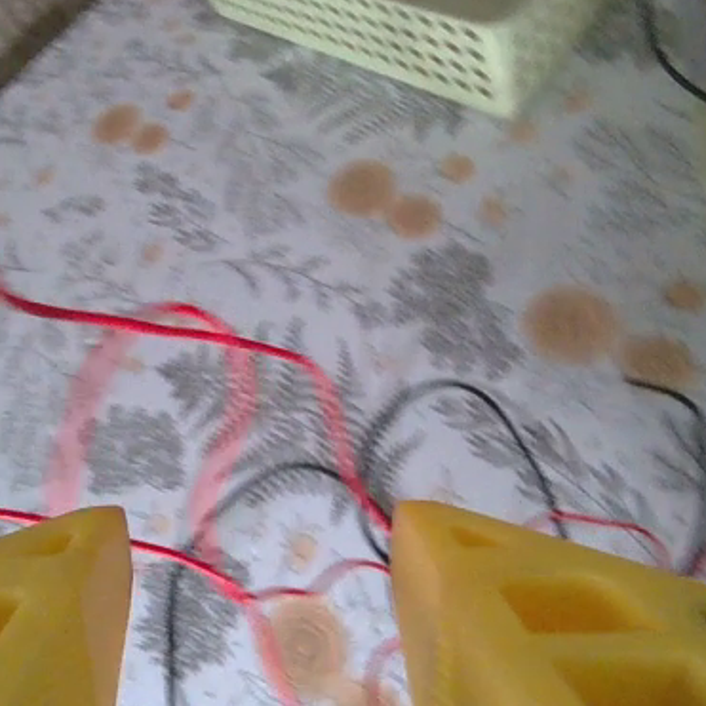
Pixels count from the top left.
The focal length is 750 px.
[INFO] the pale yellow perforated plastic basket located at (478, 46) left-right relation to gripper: Right
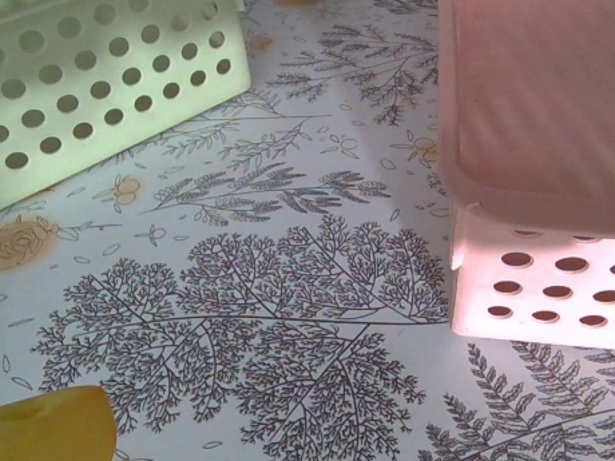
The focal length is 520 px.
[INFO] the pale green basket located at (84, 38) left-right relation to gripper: Left
